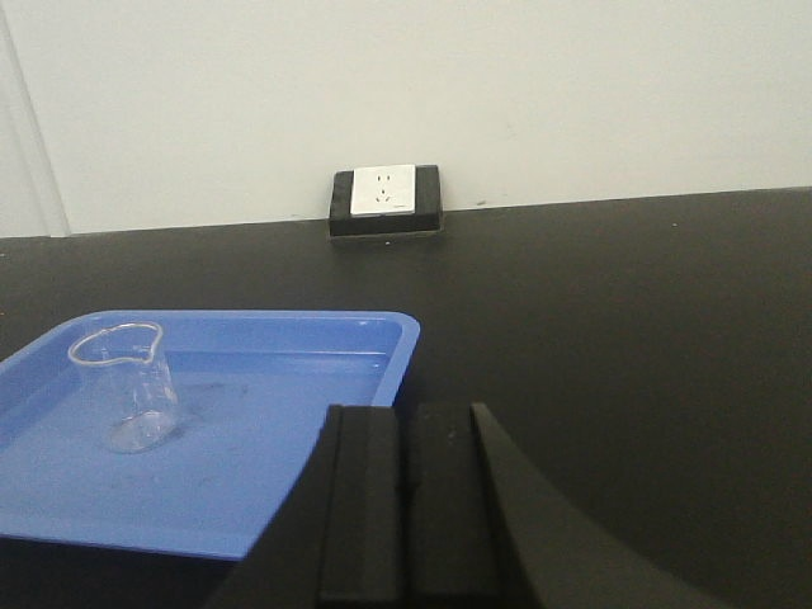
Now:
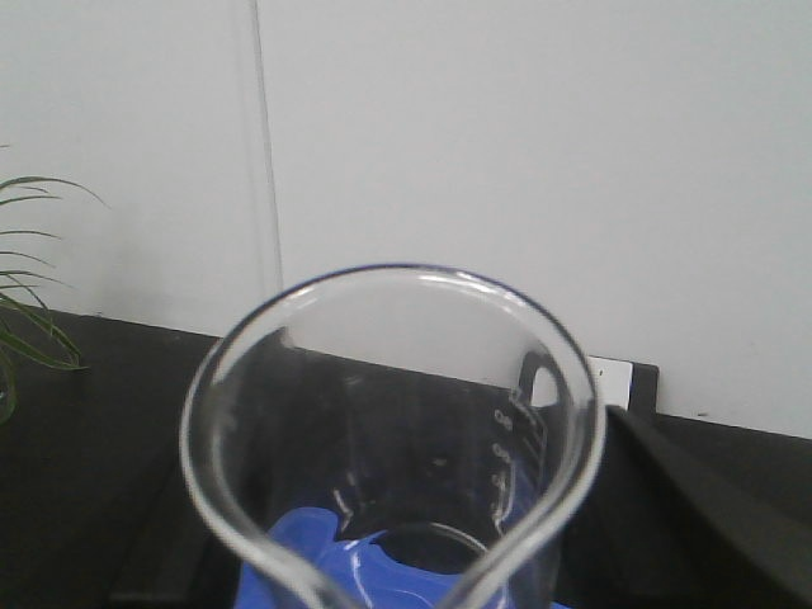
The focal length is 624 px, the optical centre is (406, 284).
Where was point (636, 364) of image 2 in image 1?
[418, 166]
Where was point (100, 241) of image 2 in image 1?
out of view
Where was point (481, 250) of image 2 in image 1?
[254, 79]
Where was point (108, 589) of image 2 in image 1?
on the gripper
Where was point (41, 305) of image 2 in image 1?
out of view
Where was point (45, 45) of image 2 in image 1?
out of view
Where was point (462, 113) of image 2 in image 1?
out of view
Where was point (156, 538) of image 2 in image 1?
on the gripper
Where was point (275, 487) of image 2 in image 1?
on the gripper
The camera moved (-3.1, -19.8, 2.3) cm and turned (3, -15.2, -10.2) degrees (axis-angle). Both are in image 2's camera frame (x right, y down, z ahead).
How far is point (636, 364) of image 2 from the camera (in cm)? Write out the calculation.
In image 1: (418, 166)
Lens distortion: small
With the camera's turn undone = (418, 166) rotated by (-3, 15.2, 10.2) degrees = (606, 214)
Shift in y = 214 − 364 = -150 px
Pixels from centre = 214 − 284 = -70 px
Depth = (focal length × move down − pixels from centre × move ahead) ÷ shift = (624 × (-19.8) − (-70) × 2.3) ÷ (-150) = (-12355.2 − (-161)) ÷ (-150) = -12194.2 ÷ (-150) = 81.3 cm
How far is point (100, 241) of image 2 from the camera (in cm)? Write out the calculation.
In image 1: out of view, so can't triangulate
Depth by eye ≈ 112.6 cm
